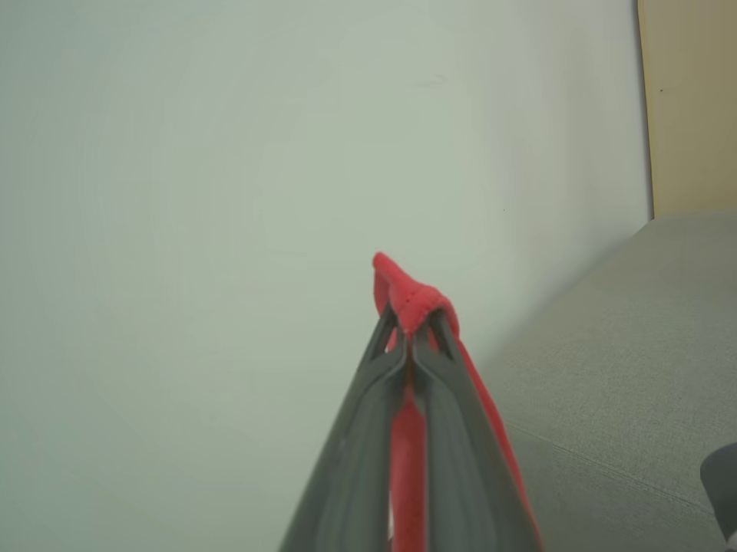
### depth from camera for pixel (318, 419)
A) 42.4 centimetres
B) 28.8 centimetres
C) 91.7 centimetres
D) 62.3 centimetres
D

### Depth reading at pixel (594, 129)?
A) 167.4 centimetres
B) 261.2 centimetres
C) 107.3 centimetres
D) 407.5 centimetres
C

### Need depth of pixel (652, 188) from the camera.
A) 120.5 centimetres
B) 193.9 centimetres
A

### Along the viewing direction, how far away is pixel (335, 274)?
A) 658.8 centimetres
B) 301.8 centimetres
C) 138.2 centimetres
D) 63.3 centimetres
D

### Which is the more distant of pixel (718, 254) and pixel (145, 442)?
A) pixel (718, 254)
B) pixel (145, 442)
A

